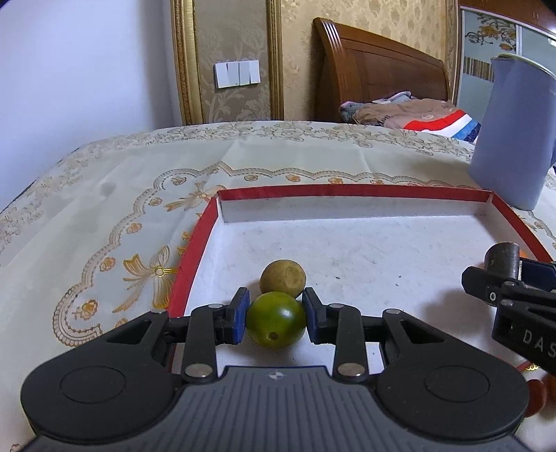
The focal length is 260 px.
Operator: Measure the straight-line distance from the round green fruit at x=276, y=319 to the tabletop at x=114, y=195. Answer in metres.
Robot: around 0.299 m
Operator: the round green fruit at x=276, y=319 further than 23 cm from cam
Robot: no
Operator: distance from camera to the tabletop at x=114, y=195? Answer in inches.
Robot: around 12.0 in
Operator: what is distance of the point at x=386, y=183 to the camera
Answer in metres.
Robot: around 0.309 m
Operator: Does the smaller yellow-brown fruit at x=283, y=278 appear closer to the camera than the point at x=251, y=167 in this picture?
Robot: yes
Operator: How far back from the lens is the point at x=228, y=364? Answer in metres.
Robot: around 0.139 m
